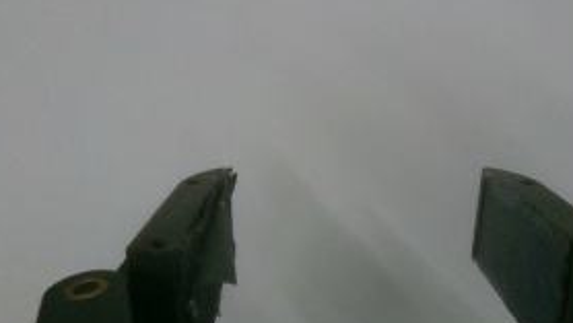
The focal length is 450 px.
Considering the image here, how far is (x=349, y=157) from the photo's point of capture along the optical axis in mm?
165

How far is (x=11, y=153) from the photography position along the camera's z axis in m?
0.177

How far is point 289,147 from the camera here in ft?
0.550

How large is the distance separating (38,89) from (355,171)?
130 mm

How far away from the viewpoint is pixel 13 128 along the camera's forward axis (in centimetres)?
18.0

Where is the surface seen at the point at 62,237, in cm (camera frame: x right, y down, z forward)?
(-8.1, 2.8, 16.7)

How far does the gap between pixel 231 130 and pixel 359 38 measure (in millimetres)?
63

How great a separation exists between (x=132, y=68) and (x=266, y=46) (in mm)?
54

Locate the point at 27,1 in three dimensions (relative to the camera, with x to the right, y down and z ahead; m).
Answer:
(-0.109, -0.068, 0.196)

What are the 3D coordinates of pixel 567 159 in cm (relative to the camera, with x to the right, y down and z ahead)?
(10.3, -0.1, 15.8)

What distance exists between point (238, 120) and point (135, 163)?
0.042m

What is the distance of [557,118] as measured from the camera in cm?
16.3

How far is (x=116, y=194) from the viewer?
0.170 metres

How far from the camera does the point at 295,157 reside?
166 mm

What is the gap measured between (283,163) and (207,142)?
0.030 metres

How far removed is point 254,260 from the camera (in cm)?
15.8

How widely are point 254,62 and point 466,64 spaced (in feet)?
0.274

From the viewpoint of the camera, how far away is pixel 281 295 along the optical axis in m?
0.154
